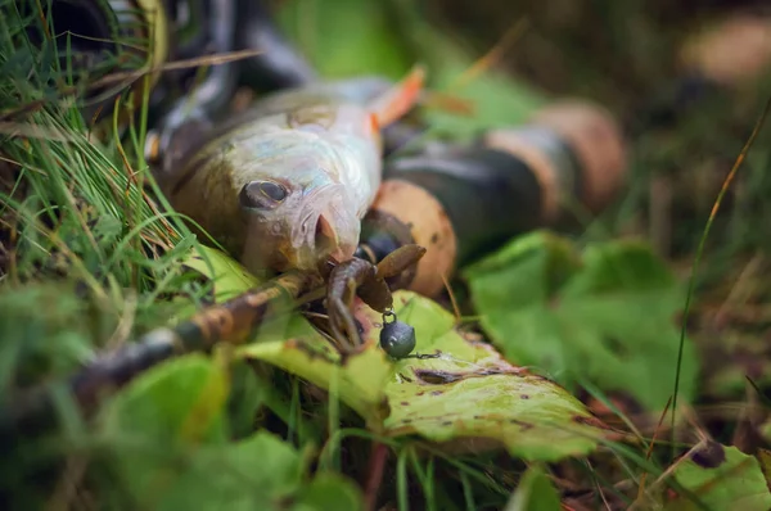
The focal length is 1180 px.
The actual length of the green leaf at pixel (438, 387) is close to 9 cm.
The green leaf at pixel (438, 387) lies at roughly 30 cm from the camera.
